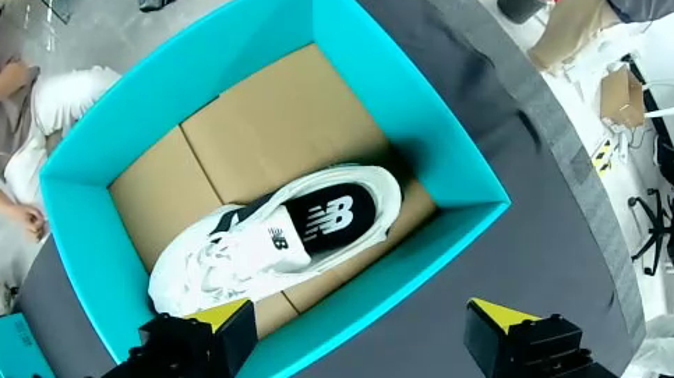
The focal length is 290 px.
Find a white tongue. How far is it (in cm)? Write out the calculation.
Position in the image: (274, 244)
Edges: (260, 221), (284, 272)
Size in the image = sqrt((284 - 260)^2 + (272 - 221)^2) = 56 px
Physical size ≈ 4.6 cm
Distance = focal length * physical size / size in the image = 290 * 4.6 / 56 = 23.8 cm
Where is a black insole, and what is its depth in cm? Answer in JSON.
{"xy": [335, 215], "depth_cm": 29.1}
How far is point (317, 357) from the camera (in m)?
0.191
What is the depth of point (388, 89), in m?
0.281
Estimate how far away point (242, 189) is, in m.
0.324
